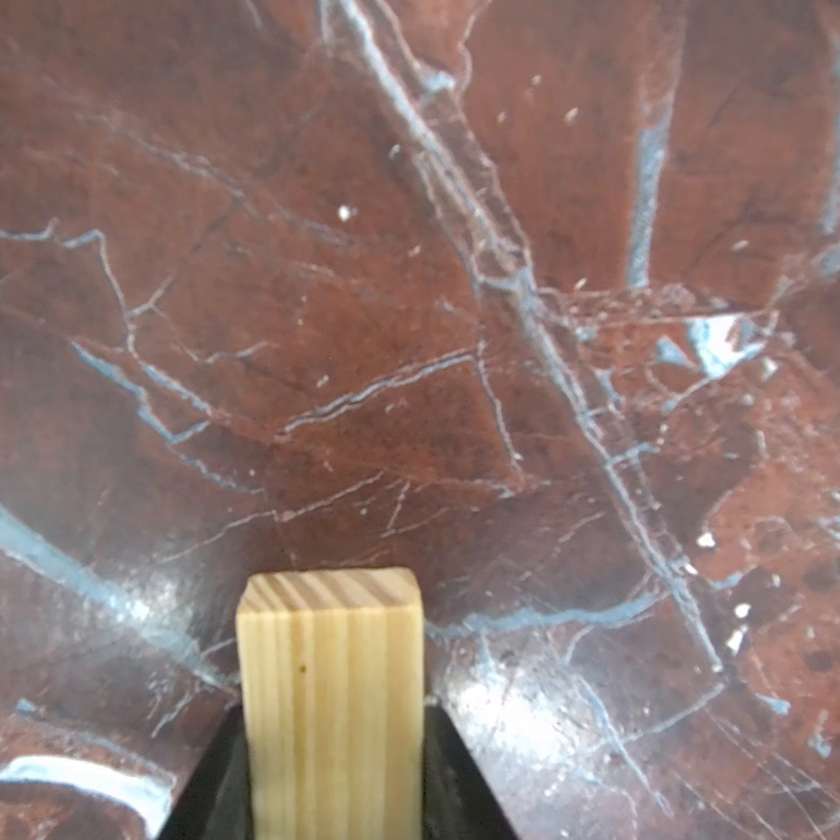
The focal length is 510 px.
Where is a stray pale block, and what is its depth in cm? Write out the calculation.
Location: (330, 628)
Endpoints: (247, 738), (422, 735)
Size in the image = √((422 − 247)² + (738 − 735)²) = 175 px
Physical size ≈ 2.8 cm
Distance from the camera = focal length × physical size / size in the image = 510 × 2.8 / 175 = 8.2 cm
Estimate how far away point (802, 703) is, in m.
0.10
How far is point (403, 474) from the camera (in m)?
0.09
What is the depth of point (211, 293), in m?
0.08
